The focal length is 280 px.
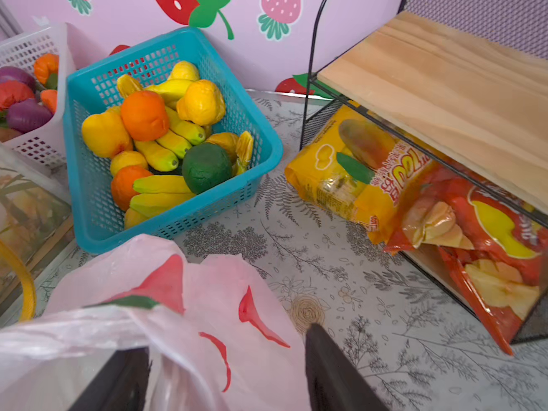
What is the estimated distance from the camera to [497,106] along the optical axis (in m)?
0.28

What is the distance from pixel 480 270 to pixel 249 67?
0.46 meters

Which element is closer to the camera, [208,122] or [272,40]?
[208,122]

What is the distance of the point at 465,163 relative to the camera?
0.26 meters

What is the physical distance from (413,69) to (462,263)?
182mm

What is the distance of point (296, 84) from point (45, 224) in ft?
1.55

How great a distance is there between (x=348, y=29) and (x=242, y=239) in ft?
1.15

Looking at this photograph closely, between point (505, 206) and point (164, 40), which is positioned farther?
point (164, 40)

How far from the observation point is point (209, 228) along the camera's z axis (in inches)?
16.12

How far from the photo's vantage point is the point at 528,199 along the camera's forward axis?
0.792 feet

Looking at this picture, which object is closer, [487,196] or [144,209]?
[487,196]

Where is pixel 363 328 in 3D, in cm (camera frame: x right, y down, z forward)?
(9.6, 12.9, 35.2)

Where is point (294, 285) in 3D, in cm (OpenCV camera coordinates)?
(2.1, 9.3, 37.4)

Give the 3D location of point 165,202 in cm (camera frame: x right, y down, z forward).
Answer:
(-14.7, -0.4, 35.8)

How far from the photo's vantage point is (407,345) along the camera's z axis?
346 mm

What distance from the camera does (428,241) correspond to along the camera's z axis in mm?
290

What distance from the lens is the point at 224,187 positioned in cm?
31.8

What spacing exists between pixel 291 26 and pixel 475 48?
0.847 ft

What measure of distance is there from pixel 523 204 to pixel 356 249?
0.18m

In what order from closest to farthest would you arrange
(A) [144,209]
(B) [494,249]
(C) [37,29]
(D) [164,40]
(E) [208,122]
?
(B) [494,249], (A) [144,209], (E) [208,122], (D) [164,40], (C) [37,29]

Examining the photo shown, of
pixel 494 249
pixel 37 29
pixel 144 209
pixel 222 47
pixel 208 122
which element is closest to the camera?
pixel 494 249

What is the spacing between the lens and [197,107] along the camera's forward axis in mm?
398

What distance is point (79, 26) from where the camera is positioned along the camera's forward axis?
1.720ft
